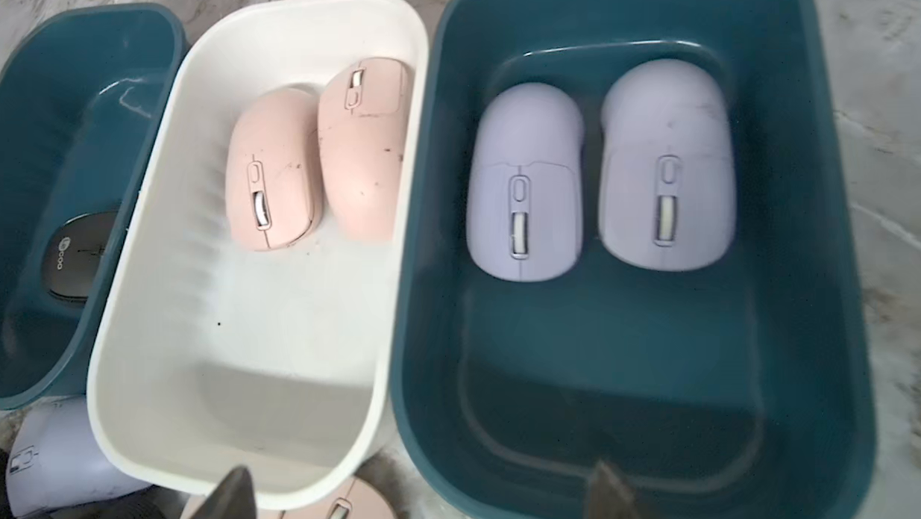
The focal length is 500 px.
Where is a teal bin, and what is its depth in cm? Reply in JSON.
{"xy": [699, 376], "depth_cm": 22.6}
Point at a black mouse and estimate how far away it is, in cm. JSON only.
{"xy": [77, 243], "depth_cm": 32.9}
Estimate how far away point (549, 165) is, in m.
0.246
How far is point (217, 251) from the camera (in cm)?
32.5
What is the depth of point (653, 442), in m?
0.223
